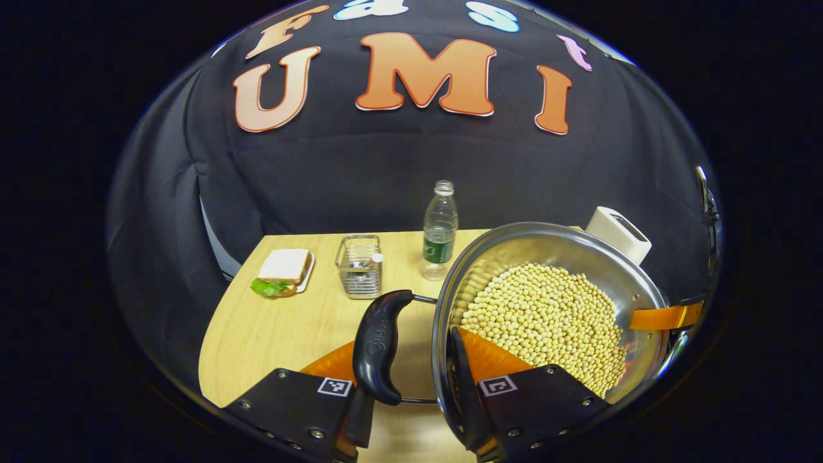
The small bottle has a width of 54 millimetres.
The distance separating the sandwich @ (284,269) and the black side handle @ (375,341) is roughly 369 millimetres.
